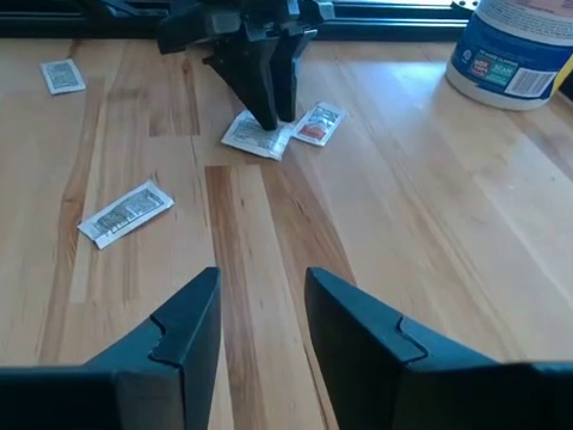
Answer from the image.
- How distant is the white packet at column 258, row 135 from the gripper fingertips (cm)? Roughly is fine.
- around 24 centimetres
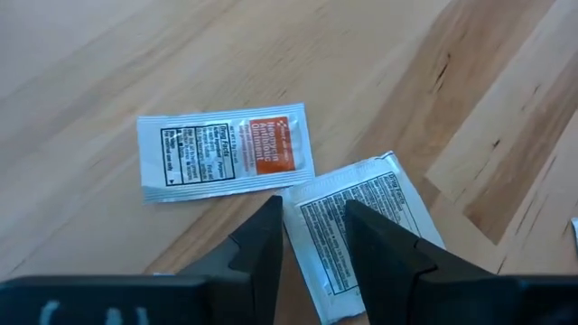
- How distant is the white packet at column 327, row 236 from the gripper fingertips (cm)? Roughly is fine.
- around 1 centimetre
